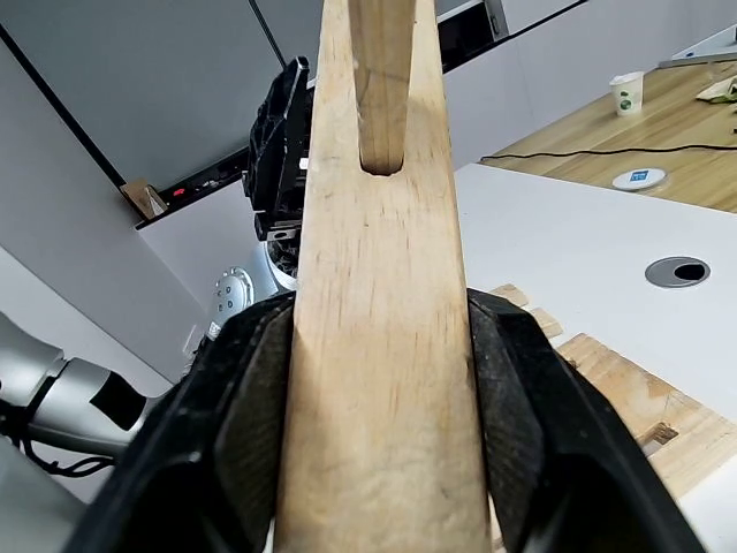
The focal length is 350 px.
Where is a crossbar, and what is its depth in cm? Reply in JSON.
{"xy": [386, 69], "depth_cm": 7.5}
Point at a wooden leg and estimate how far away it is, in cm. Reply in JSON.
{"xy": [380, 230], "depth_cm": 8.9}
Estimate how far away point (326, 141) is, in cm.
10.3
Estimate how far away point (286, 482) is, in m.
0.068
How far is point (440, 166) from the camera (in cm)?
9.7
